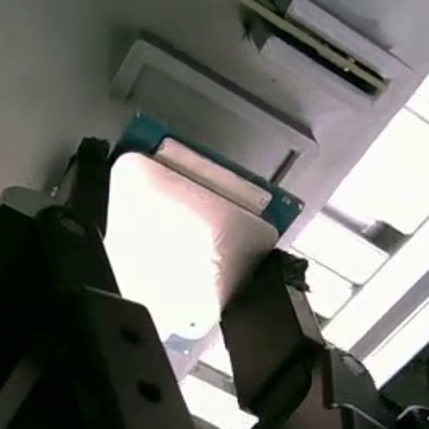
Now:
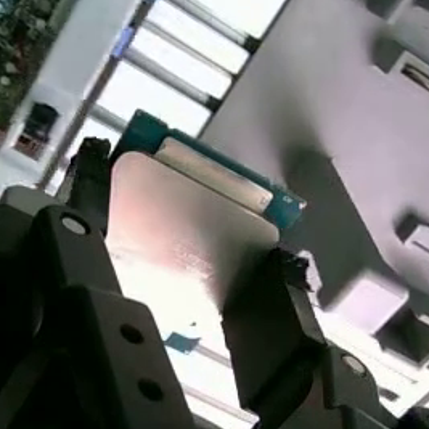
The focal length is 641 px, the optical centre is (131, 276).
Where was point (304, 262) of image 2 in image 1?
on the gripper
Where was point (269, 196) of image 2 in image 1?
moved
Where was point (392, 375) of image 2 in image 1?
out of view
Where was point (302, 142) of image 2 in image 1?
out of view
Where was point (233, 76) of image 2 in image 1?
out of view
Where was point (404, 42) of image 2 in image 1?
out of view
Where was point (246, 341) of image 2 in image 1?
on the gripper
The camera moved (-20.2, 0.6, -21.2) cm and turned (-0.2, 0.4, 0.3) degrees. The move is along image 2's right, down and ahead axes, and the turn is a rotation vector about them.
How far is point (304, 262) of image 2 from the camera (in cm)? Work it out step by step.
Same point in image 1: it moves with the camera, so can't triangulate
Depth by eye ≈ 14.8 cm
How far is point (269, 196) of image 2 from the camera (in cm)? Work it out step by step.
Same point in image 1: it moved, so can't triangulate
Depth by eye ≈ 14.4 cm
